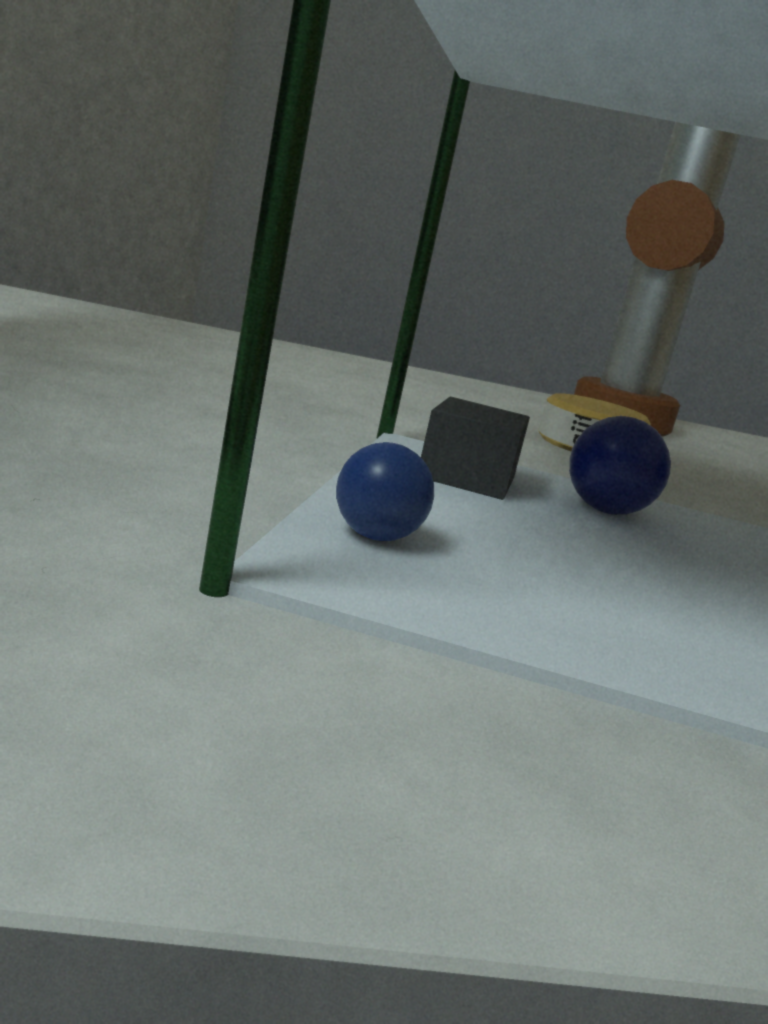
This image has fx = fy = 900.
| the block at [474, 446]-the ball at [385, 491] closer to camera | the ball |
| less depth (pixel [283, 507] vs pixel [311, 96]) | pixel [311, 96] |
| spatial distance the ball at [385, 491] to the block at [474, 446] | 14.1 centimeters |
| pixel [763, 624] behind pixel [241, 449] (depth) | 9.5 centimeters |
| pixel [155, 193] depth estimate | 431.3 centimeters |
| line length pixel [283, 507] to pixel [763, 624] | 22.3 centimeters |
